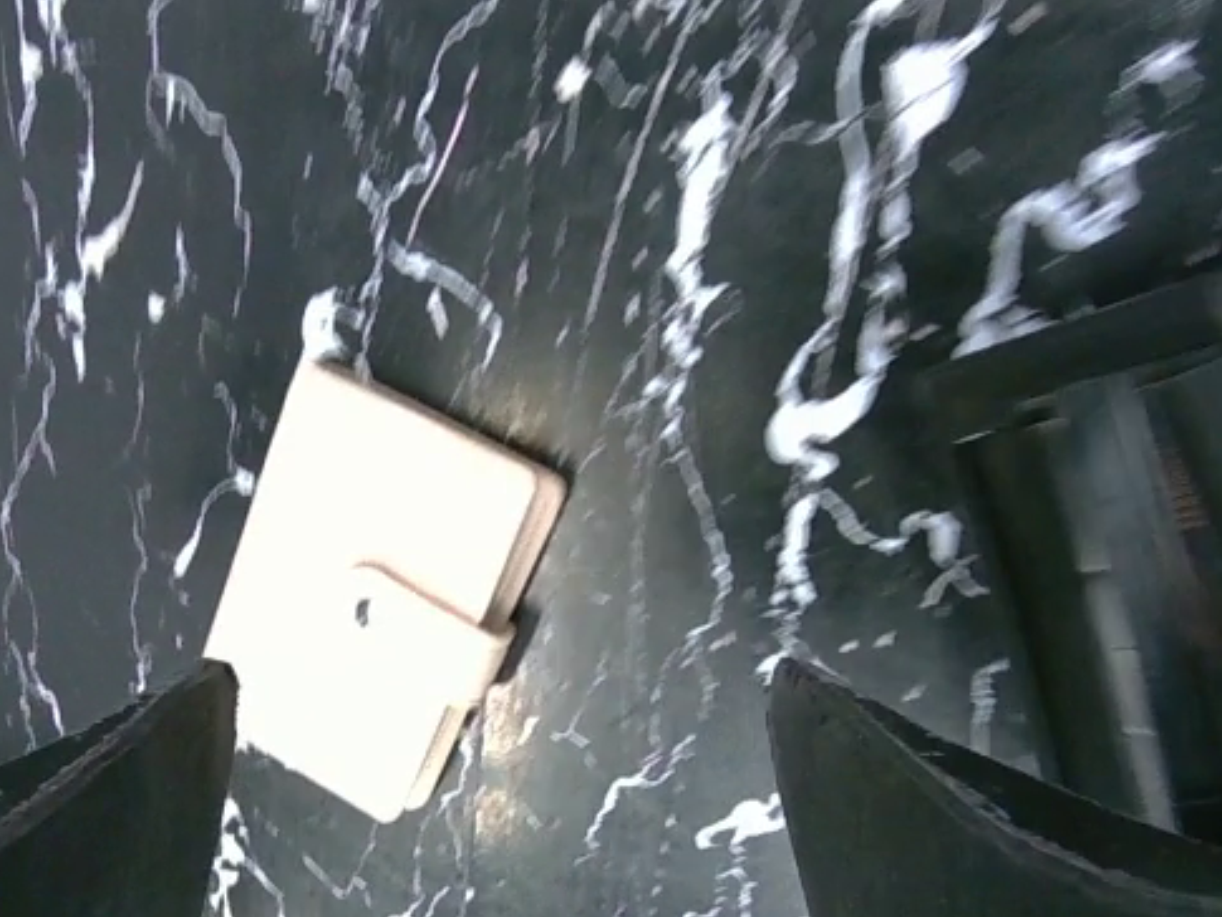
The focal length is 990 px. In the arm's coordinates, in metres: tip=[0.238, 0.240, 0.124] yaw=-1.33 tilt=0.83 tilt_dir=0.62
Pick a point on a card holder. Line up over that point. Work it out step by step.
Card holder: pixel (396, 530)
Where the gripper would land: (672, 594)
Offset right in the image: about -0.069 m
Offset up in the image: about 0.016 m
Image right, in the arm's axes = (cos(yaw), sin(yaw)) = (cos(-1.33), sin(-1.33)) = (0.238, -0.971)
Image up, in the arm's axes = (-sin(yaw), cos(yaw)) = (0.971, 0.238)
Move = offset right * image right + offset up * image up = -0.069 * (0.238, -0.971) + 0.016 * (0.971, 0.238) = (-0.001, 0.071) m
Goal = tip + move = (0.238, 0.240) + (-0.001, 0.071) = (0.237, 0.311) m
Length of the move = sqrt((-0.001)^2 + 0.071^2) = 0.071 m
Lined up before moving (within 0.02 m)? 0.071 >= 0.02, so no
